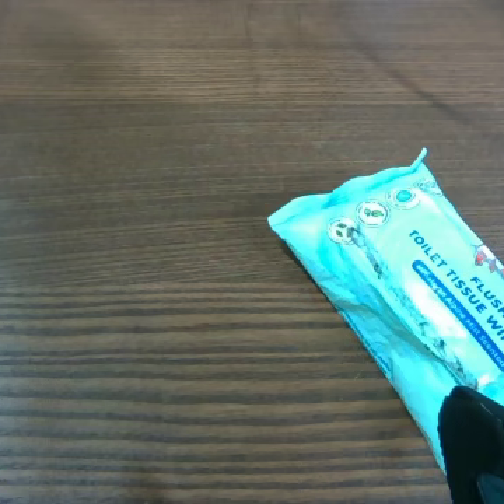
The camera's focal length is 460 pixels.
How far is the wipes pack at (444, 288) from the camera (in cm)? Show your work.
Physical size ≈ 6.4 cm
Edges: (364, 345), (493, 254)
Size in pixels = √((493 - 364)² + (345 - 254)²) = 158 px
Distance from the camera = focal length × physical size / size in pixels = 460 × 6.4 / 158 = 18.6 cm
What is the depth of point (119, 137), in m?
0.26
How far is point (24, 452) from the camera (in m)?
0.18
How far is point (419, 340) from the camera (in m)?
0.18
